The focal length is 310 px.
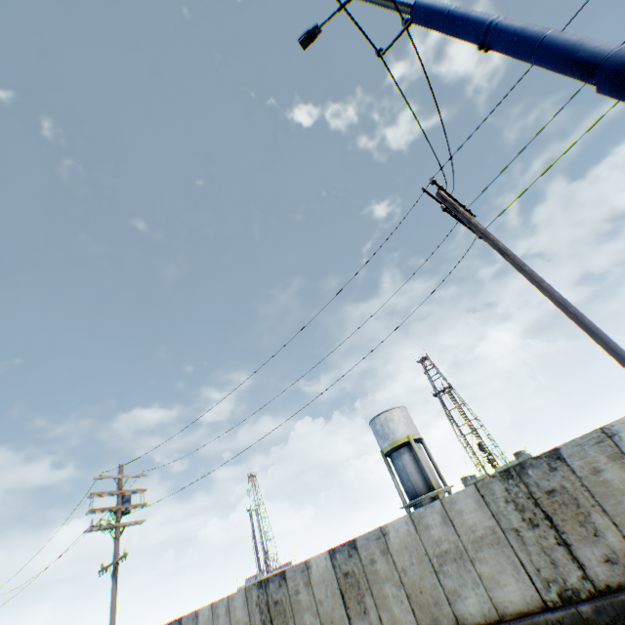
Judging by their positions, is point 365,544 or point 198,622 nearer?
point 365,544

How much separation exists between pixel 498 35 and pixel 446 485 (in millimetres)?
32420

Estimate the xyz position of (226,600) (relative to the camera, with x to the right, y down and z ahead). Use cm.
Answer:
(-385, 1280, 1391)

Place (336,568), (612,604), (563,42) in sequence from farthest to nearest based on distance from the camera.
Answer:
1. (336,568)
2. (612,604)
3. (563,42)

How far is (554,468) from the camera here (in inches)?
338

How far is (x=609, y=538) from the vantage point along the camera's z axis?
7.55 meters

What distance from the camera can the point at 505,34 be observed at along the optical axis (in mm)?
2783

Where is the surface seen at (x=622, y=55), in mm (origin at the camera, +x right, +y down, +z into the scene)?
(2054, -1705, 2070)

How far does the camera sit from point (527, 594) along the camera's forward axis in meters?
8.11

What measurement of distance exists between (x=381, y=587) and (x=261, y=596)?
227 inches

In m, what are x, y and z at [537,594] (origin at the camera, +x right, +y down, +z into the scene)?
(5.76, 7.21, 8.00)

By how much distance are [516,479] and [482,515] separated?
57.5 inches

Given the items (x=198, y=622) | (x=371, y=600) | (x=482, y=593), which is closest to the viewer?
(x=482, y=593)

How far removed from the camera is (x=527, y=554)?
835cm

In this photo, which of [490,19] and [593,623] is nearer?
[490,19]

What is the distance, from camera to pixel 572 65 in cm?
235

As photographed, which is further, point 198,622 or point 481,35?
point 198,622

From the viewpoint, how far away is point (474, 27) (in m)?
3.05

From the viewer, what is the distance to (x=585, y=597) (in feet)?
24.6

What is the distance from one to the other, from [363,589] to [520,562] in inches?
203

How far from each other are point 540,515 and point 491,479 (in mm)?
1295

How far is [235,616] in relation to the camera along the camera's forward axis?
43.7 feet

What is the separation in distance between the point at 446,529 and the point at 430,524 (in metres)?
0.51
